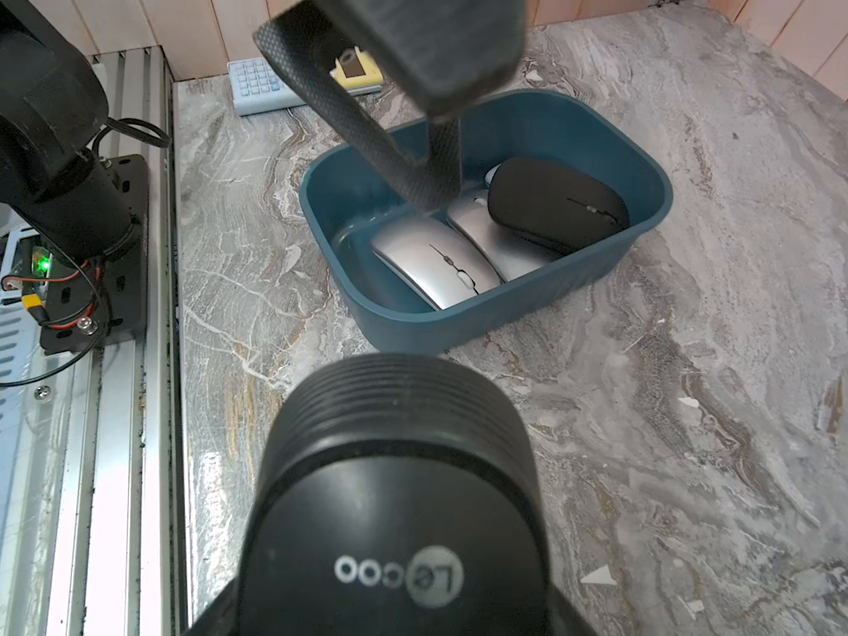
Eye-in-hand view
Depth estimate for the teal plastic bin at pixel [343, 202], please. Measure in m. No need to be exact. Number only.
0.33

